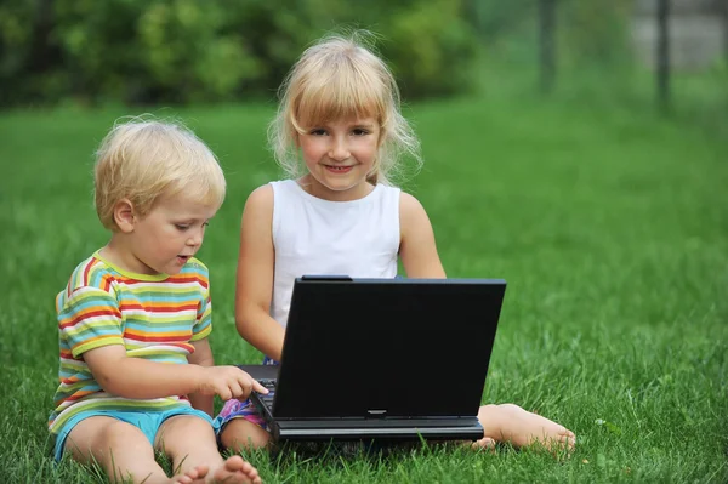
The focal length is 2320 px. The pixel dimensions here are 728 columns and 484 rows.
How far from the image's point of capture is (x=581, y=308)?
11579 millimetres

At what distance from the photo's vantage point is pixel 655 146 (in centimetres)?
2485

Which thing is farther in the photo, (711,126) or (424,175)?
(711,126)

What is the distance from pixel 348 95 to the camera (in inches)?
277

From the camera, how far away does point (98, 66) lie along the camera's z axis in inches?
1363

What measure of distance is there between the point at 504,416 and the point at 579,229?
370 inches

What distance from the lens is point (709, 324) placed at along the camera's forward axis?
34.8 feet

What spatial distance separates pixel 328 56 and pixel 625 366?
84.4 inches

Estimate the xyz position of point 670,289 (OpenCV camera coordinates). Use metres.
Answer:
(1.63, 0.25, 12.38)

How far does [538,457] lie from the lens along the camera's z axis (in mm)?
6544

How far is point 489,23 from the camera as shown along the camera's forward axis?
49.7m

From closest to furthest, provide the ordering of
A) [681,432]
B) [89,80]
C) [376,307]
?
[376,307] → [681,432] → [89,80]

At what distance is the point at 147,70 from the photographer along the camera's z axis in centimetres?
3440

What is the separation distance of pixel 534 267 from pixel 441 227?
2.84 m

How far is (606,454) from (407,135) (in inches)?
53.8

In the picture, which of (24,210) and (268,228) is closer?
(268,228)

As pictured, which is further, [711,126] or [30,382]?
[711,126]

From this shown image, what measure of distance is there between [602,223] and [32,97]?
20.4 metres

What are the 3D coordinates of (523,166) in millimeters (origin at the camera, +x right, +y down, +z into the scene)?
(1559, -735, 22679)

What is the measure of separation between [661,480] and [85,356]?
1584 millimetres

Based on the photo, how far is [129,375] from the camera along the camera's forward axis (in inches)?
245

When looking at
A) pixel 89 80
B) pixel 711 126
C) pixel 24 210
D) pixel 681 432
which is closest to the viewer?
pixel 681 432

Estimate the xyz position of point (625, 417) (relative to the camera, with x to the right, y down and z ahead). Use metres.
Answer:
(0.84, 0.56, 7.44)
